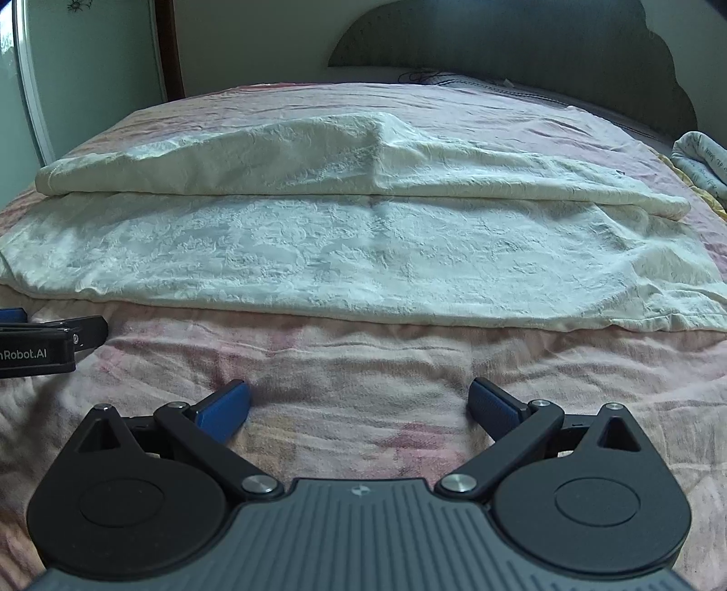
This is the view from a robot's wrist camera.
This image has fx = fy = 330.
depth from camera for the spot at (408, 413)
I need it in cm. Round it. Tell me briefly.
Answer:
The depth is 14 cm.
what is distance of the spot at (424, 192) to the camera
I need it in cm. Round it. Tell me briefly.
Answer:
The spot at (424, 192) sits about 27 cm away.
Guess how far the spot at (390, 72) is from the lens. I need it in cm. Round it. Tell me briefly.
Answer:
I'd say 120 cm.
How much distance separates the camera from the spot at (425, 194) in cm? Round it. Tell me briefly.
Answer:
The spot at (425, 194) sits about 27 cm away.
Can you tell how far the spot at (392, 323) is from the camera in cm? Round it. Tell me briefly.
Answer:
18 cm.
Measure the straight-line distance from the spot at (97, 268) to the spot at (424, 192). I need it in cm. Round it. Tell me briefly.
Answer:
About 27 cm apart.
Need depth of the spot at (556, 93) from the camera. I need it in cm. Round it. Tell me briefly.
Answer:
Looks like 115 cm.
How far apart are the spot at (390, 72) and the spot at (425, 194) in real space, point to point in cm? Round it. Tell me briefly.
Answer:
About 128 cm apart.
